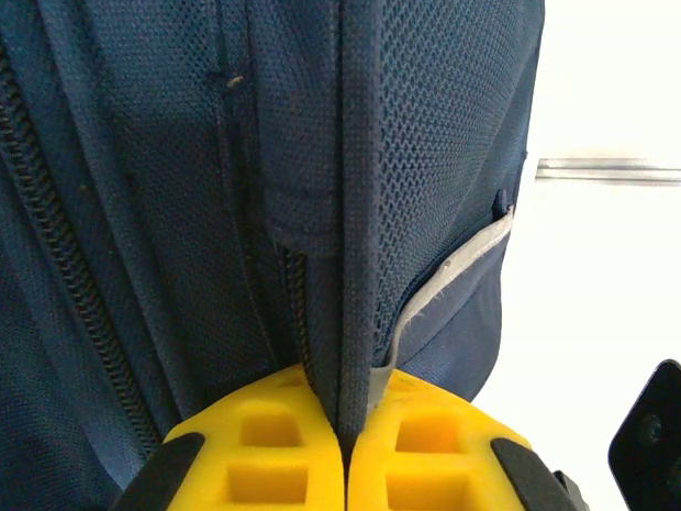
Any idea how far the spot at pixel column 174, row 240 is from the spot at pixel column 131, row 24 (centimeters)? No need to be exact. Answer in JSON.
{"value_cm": 3}

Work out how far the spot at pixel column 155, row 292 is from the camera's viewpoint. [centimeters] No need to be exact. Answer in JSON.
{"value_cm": 8}

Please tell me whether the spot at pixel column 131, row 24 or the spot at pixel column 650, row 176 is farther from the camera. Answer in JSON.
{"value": "spot at pixel column 650, row 176"}

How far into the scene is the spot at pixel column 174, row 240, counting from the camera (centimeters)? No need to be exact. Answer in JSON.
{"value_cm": 8}

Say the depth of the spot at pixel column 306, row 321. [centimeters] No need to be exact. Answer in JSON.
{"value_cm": 7}

